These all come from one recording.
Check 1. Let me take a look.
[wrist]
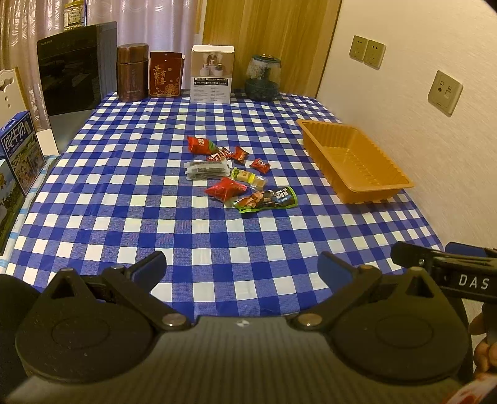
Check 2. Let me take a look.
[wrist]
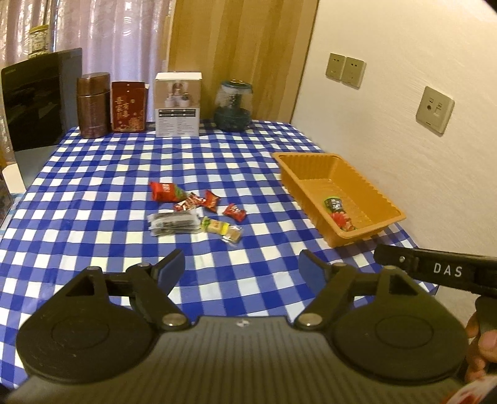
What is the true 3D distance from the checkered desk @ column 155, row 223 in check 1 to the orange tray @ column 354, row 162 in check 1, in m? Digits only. 0.52
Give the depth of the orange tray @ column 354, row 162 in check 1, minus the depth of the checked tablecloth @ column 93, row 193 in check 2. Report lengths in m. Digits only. 0.17
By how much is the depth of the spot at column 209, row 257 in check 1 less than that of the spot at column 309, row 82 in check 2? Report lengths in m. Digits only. 0.46
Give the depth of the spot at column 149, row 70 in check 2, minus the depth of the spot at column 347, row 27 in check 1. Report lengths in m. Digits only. 0.68
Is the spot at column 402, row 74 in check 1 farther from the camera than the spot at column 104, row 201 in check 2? yes
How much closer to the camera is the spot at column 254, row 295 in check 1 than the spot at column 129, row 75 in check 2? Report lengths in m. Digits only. 1.00
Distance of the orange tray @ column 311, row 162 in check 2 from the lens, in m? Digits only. 0.56
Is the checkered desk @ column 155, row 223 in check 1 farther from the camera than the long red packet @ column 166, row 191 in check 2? no
